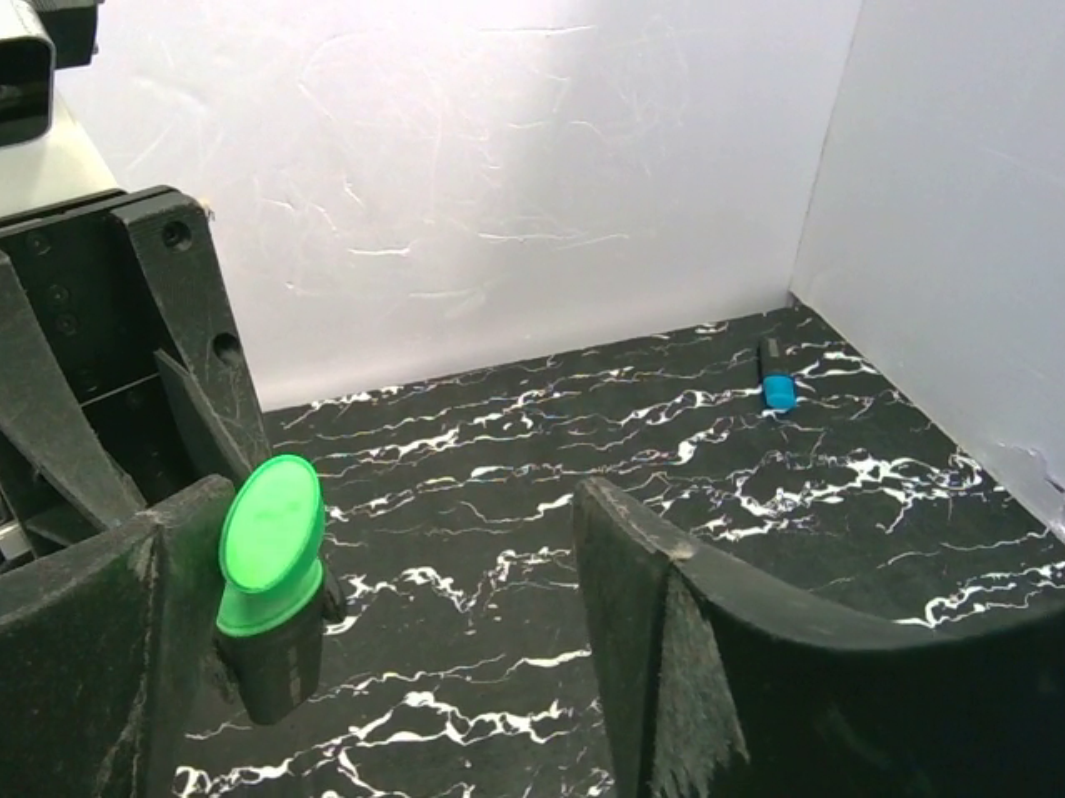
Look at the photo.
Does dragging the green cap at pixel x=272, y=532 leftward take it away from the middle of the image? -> Yes
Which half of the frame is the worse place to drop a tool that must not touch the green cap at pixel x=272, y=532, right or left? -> Left
